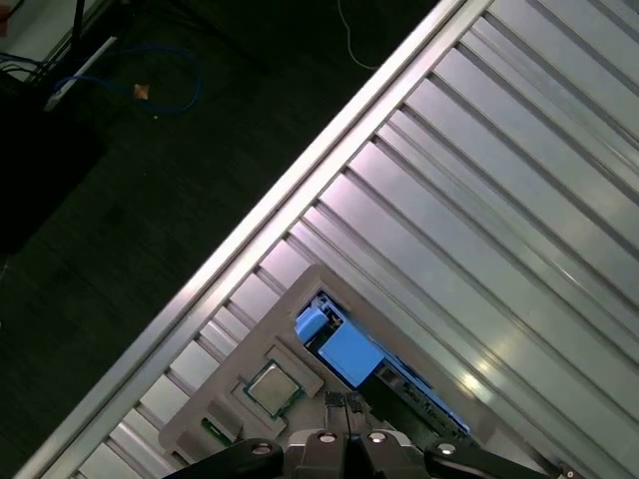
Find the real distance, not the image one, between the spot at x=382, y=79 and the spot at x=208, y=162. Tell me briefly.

Just about 91.4 centimeters.

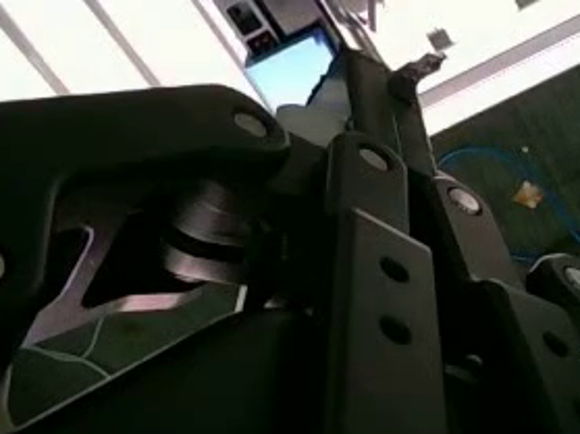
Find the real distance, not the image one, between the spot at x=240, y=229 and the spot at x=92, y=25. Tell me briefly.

Just about 27.0 centimeters.

